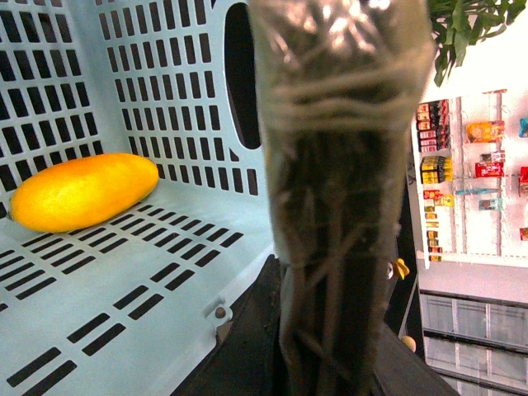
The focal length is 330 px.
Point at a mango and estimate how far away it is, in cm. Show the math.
Location: (82, 190)
Endpoints: (75, 159), (92, 225)
Span in the image = √((92 − 75)² + (225 − 159)²) = 68 px
Physical span ≈ 5.8 cm
Distance = focal length × physical span ÷ span in the image = 330 × 5.8 ÷ 68 = 28.1 cm
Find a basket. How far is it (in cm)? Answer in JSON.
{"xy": [124, 321], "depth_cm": 18.4}
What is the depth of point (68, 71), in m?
0.298
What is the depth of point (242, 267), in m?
0.211
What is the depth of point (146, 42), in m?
0.274
